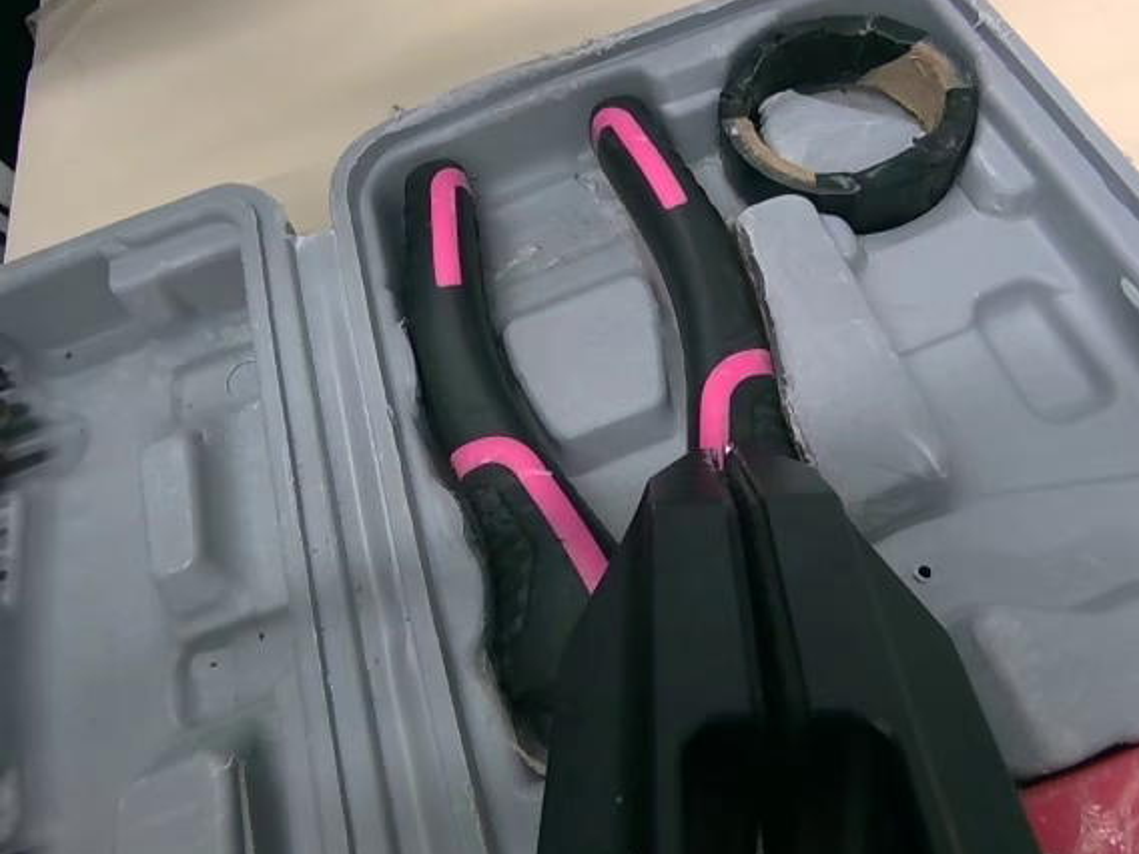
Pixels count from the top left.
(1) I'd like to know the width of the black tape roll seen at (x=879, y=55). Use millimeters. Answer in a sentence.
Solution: The breadth of the black tape roll seen at (x=879, y=55) is about 41 millimeters.
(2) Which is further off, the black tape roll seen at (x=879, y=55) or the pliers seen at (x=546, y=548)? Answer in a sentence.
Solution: Between the pliers seen at (x=546, y=548) and the black tape roll seen at (x=879, y=55), the one that lies farther from the camera is the black tape roll.
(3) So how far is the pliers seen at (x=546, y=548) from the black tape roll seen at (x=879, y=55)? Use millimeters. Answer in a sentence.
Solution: The black tape roll seen at (x=879, y=55) lies at a distance from the pliers seen at (x=546, y=548) of about 99 millimeters.
